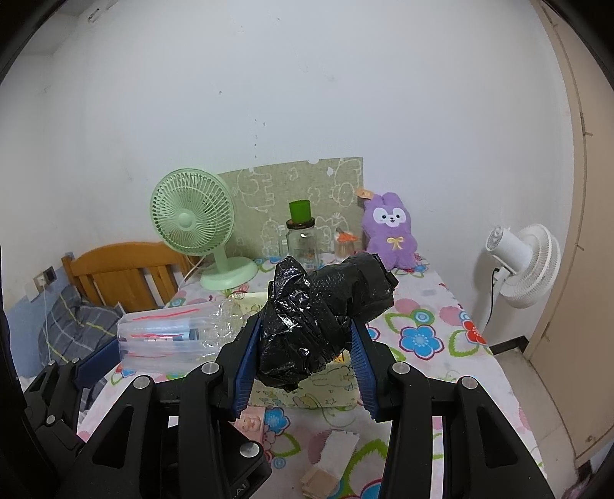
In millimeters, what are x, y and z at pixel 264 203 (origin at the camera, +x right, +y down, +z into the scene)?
(-119, -177, 680)

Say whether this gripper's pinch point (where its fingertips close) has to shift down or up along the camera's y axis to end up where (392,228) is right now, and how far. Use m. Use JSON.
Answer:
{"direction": "up", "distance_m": 0.126}

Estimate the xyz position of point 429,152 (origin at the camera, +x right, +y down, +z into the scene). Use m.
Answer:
(0.368, -0.327, 0.576)

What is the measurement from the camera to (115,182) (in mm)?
639

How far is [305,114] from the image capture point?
558mm

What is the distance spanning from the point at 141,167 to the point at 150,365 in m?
0.78

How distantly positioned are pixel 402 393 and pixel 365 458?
232 mm

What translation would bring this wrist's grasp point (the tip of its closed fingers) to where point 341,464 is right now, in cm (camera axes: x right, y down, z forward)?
(4.0, 18.7, 6.0)

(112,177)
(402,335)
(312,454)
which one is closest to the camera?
(312,454)

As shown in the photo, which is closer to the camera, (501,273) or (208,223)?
(208,223)

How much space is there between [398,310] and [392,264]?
165 mm

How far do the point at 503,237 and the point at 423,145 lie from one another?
36.3 cm

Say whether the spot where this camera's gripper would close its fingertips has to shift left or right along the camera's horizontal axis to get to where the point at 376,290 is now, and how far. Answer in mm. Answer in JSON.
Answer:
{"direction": "right", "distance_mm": 35}

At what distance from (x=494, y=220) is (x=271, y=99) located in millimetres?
840

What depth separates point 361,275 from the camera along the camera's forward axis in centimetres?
11.5

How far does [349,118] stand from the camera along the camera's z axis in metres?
0.56

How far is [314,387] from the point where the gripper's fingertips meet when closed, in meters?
0.16

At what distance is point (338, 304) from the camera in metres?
0.11

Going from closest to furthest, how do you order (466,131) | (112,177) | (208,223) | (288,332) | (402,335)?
(288,332), (402,335), (208,223), (466,131), (112,177)

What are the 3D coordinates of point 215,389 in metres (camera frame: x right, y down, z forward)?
(-0.030, 0.042, 0.067)

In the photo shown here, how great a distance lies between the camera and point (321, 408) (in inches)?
10.75

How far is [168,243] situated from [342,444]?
1.823ft

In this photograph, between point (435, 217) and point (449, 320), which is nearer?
point (449, 320)

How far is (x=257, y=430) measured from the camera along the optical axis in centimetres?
24.0

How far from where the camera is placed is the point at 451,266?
73.0cm

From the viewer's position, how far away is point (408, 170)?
60.7cm
